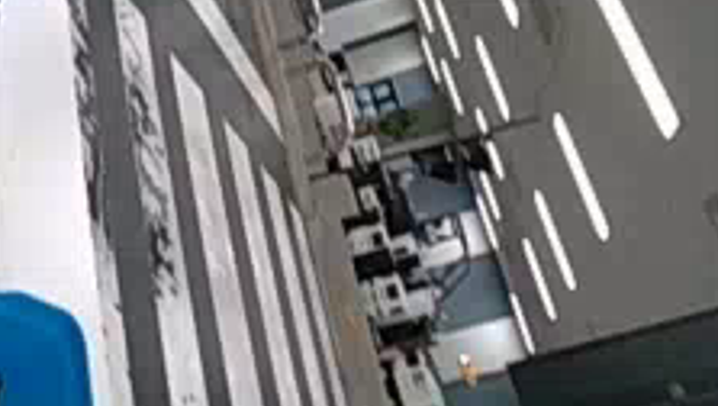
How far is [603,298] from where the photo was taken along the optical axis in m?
7.50

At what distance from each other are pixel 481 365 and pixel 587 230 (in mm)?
4652

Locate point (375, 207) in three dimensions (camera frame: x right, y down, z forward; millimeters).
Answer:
(180, 63, 9812)

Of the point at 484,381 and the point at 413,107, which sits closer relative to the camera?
the point at 413,107

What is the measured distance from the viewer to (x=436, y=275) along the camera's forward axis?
1111.7 centimetres

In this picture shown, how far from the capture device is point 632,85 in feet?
16.54

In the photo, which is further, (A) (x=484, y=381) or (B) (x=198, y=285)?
(A) (x=484, y=381)

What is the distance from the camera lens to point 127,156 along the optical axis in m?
2.84

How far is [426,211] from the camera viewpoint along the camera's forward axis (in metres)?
10.96

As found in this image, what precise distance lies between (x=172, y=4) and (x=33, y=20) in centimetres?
396.8

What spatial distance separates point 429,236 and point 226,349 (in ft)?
25.57

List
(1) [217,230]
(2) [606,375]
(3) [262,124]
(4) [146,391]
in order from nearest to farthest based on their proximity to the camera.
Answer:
(2) [606,375]
(4) [146,391]
(1) [217,230]
(3) [262,124]

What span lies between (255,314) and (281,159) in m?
2.90

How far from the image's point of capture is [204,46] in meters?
4.87

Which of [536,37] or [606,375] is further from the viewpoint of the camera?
[536,37]

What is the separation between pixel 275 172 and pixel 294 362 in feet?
6.52

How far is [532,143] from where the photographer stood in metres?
8.00

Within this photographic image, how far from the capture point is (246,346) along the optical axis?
12.485 feet

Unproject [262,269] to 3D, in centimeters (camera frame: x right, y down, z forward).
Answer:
(-66.2, 44.4, 468.5)

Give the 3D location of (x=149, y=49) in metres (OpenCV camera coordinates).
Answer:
(-1.107, -0.810, 3.557)

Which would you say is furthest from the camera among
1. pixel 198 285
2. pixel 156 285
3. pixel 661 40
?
pixel 661 40

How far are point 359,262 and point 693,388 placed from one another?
8.42m

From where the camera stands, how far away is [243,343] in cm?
377.0
